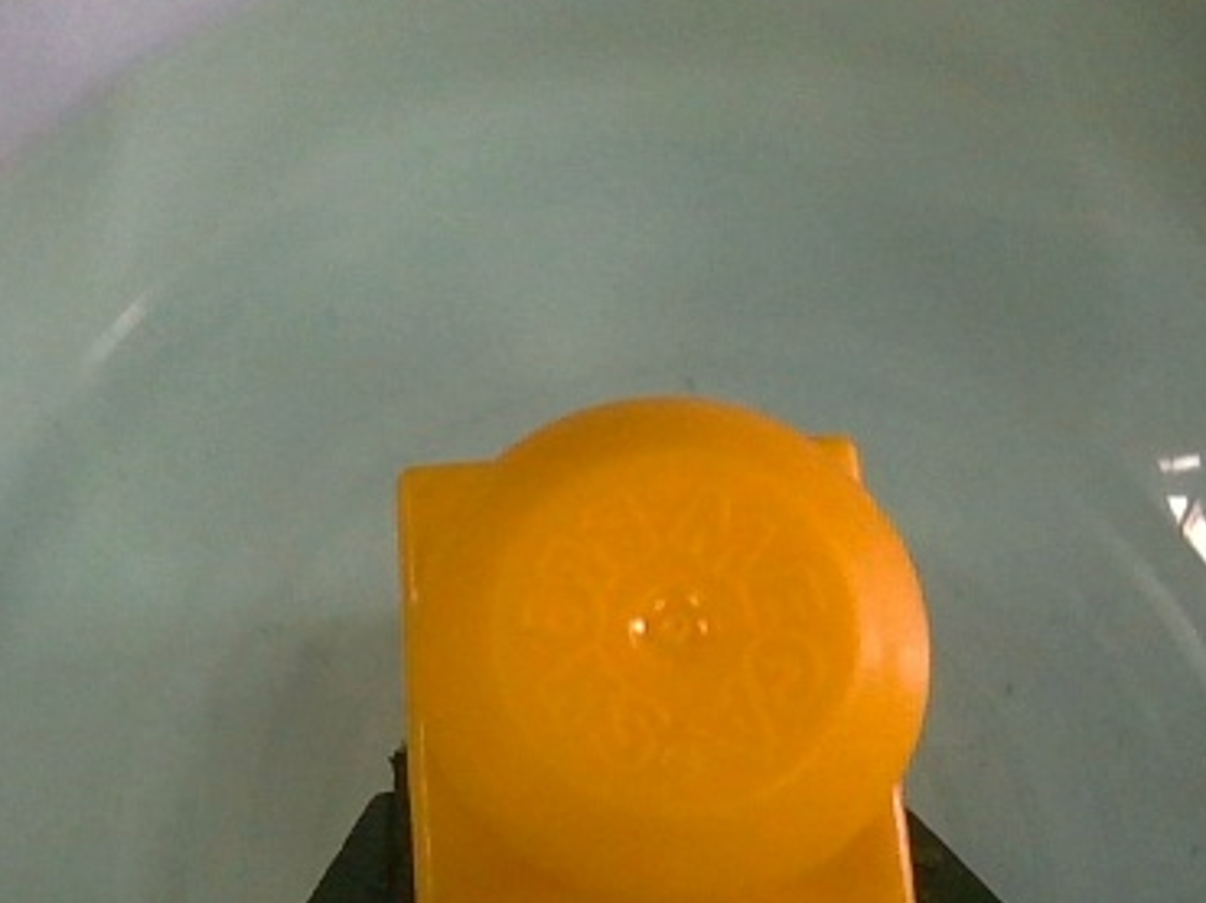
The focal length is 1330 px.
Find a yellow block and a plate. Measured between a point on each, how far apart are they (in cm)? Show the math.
Yellow block: pixel (666, 640), depth ≈ 7.1 cm
Plate: pixel (1152, 298), depth ≈ 12.9 cm
Offset across the image ≈ 6.3 cm
Depth offset = 12.9 - 7.1 = 5.8 cm
Distance = √(offset across the image² + depth offset²) = √(6.3² + 5.8²) = 8.6 cm
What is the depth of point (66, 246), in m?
0.131
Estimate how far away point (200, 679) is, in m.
0.130
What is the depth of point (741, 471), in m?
0.074
